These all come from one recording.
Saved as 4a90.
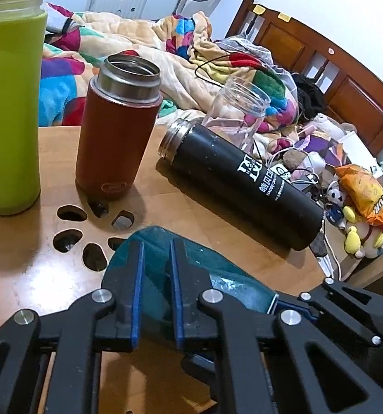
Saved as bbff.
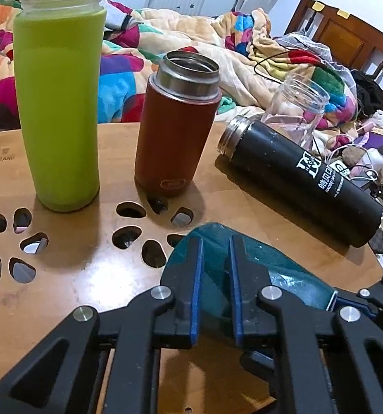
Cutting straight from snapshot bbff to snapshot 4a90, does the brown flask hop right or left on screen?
Left.

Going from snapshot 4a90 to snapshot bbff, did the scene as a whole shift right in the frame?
Yes.

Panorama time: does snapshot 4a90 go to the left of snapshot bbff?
No.

